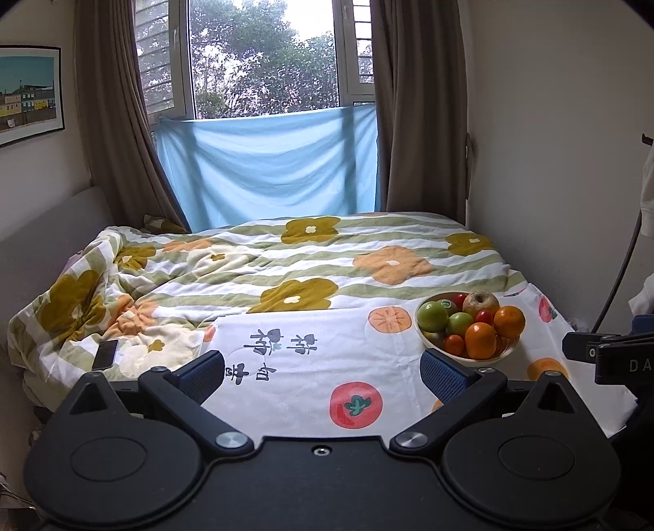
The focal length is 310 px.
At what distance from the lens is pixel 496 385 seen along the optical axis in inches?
3.30

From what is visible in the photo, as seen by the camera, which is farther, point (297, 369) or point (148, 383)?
point (297, 369)

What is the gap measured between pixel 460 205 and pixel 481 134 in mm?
444

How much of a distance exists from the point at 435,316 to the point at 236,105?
5.328 ft

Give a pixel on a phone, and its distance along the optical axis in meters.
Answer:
[105, 354], 0.754 meters

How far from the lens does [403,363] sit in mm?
470

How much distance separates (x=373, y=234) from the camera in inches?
52.21

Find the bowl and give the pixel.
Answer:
(487,362)

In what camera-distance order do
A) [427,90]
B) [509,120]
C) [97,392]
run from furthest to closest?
1. [427,90]
2. [509,120]
3. [97,392]

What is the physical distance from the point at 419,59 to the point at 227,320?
153.1 cm

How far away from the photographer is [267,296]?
3.310 ft

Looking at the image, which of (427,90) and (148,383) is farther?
(427,90)

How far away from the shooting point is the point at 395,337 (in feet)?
1.726

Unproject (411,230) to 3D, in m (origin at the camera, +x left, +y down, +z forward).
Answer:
(-0.407, -0.238, 1.334)

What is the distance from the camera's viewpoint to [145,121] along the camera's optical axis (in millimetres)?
1325

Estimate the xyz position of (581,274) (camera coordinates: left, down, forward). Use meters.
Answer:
(-0.921, -0.033, 0.791)

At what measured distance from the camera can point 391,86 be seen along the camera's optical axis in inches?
52.20

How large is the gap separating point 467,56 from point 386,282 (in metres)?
1.359

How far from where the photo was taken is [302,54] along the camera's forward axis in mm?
1368
